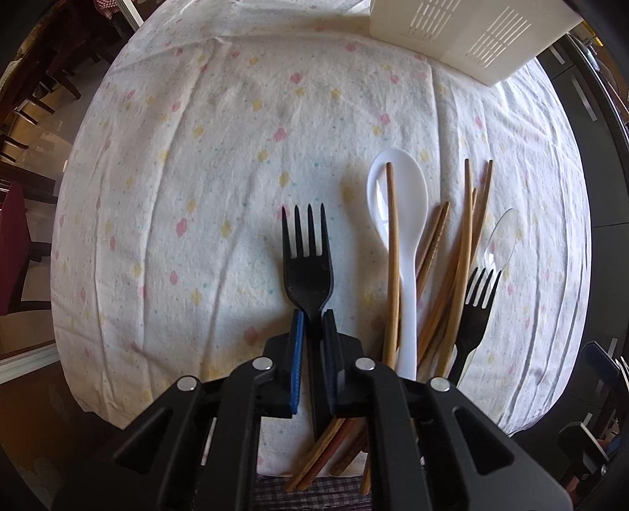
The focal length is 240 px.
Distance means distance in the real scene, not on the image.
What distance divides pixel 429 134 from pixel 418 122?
1.1 cm

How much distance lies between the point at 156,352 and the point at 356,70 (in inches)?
9.26

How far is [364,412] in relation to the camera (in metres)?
0.067

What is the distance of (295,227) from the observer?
12.4 centimetres

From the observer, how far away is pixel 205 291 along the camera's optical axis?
0.414 ft

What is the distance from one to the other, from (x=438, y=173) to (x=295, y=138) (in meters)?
0.092

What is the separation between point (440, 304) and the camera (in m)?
0.128

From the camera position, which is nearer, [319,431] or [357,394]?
[357,394]

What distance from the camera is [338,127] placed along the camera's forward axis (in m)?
0.131

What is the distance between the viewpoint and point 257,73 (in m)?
0.129

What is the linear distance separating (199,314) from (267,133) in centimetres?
11.3

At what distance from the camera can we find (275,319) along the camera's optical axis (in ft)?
0.420

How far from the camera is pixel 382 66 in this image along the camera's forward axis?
0.132 metres

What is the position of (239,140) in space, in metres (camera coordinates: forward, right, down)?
(0.128, -0.043, -0.071)

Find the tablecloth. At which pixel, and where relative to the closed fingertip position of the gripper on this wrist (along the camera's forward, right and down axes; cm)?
(244, 165), offset (-0.2, -3.9, -8.8)

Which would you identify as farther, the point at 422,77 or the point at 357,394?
the point at 422,77

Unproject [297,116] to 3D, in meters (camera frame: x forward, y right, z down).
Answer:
(0.130, -0.009, -0.087)
